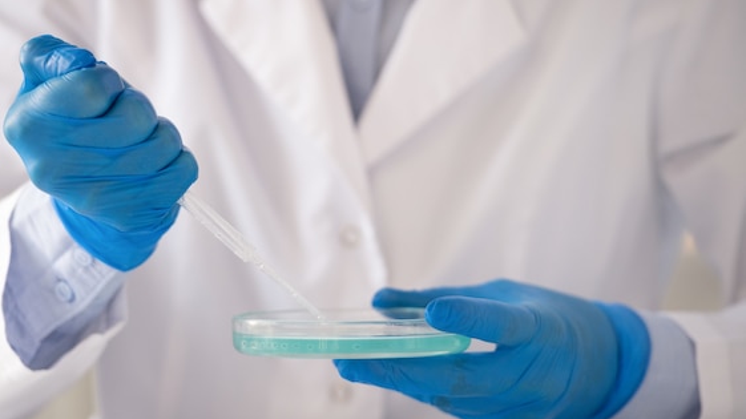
the blue nitrile glove located at (523, 363) depth value (millimetres): 689
3D dist the blue nitrile glove located at (523, 363) to the glass pipette located at (240, 245) (millimetres): 130
the glass pipette aperture needed (millimetres): 7
length estimate for the petri dish located at (343, 335) (millimetres): 92
estimated depth of the glass pipette (millimetres): 676
